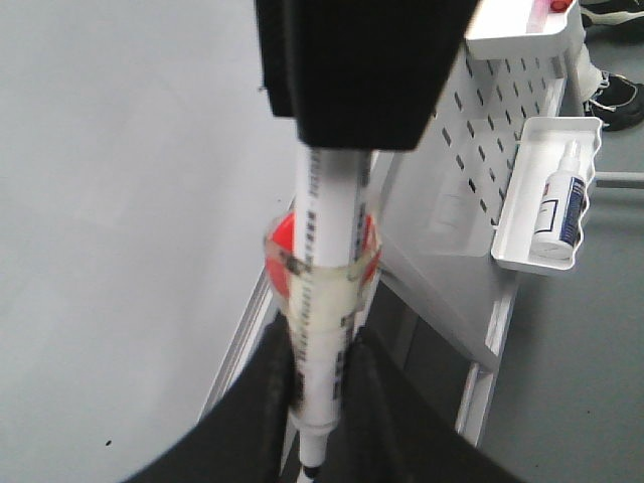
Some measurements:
**Question:** I'm trying to figure out if pixel (263, 423) or pixel (247, 69) is closer to the camera. Which?
**Answer:** pixel (263, 423)

**Question:** Compute the depth of pixel (6, 355) in camera coordinates.
**Answer:** about 163mm

**Question:** So how far away from us is pixel (372, 97) in this picture?
**Answer:** about 72mm

**Question:** please estimate depth for pixel (158, 435)
**Answer:** about 213mm

**Question:** In terms of distance to the camera, which is greater: pixel (394, 379) or pixel (543, 107)?
**Answer:** pixel (543, 107)

